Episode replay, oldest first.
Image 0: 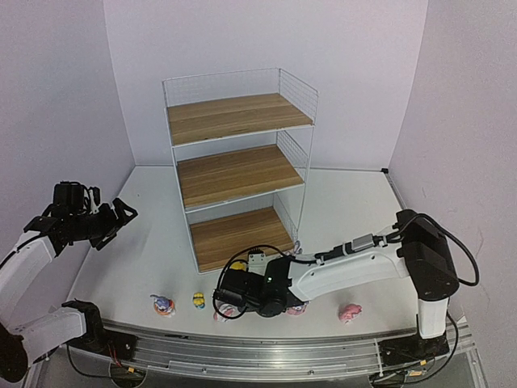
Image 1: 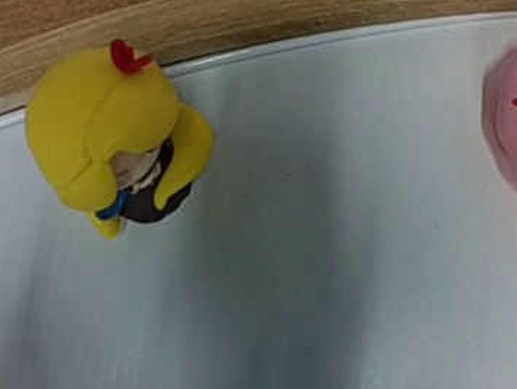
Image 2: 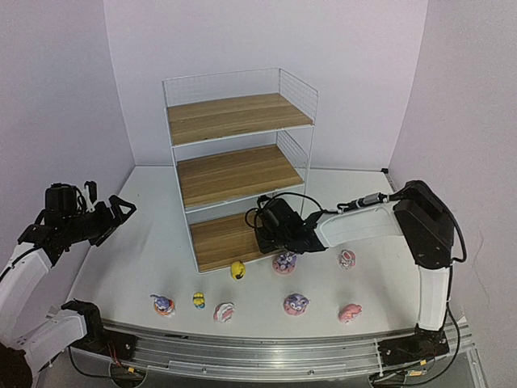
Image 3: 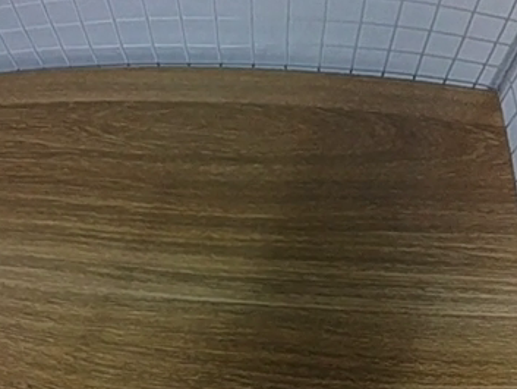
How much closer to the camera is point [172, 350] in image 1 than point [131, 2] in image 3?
0.042 metres
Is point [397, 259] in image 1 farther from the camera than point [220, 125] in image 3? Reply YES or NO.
NO
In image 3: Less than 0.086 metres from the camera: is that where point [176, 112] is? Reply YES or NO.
NO
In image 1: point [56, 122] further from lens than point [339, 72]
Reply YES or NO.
NO
